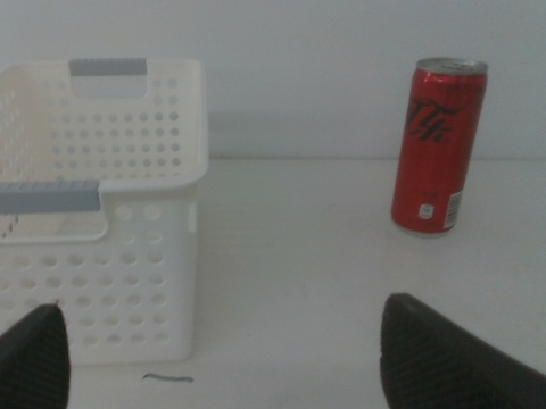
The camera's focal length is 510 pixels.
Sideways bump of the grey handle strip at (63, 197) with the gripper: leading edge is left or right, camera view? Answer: left
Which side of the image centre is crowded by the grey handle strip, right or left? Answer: left
